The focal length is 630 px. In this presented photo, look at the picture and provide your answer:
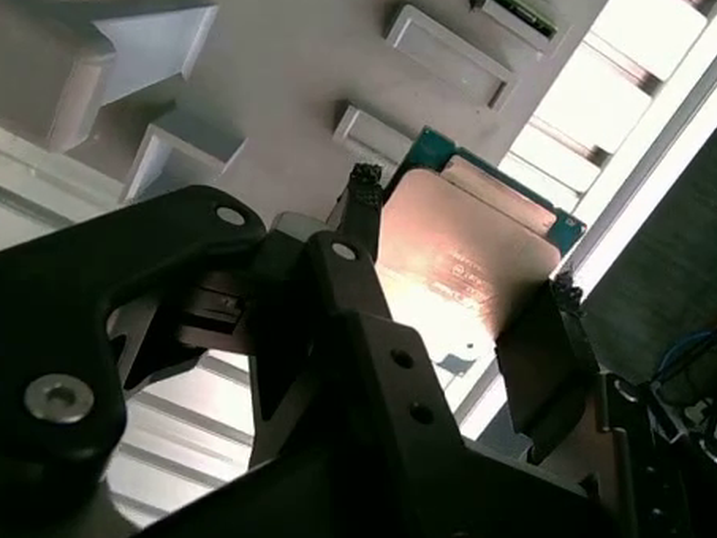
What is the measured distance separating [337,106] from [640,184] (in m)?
0.15

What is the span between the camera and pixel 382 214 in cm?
13.9

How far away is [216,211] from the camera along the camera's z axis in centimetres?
10.9

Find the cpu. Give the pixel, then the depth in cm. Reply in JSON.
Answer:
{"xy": [466, 265], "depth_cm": 14.3}

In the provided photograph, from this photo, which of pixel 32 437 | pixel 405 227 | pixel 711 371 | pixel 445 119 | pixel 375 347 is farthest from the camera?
pixel 711 371

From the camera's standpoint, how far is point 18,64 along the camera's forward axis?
150mm

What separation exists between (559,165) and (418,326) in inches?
7.31

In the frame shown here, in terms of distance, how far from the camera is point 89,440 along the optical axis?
0.207 feet

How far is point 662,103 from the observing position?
0.958ft

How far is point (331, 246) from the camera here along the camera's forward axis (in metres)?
0.11

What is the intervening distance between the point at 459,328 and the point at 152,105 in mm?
202

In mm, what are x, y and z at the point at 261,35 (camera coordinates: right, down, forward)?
(-41, -100, 279)

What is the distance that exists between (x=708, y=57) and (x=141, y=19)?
0.799 ft

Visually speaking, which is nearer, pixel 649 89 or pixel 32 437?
pixel 32 437

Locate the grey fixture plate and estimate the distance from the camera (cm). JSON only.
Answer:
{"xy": [285, 37], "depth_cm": 27.8}

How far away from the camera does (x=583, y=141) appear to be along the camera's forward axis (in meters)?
0.30

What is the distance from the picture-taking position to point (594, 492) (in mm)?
89

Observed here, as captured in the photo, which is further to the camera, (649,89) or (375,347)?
(649,89)

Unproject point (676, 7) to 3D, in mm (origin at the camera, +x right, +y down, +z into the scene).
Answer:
(142, -117, 274)
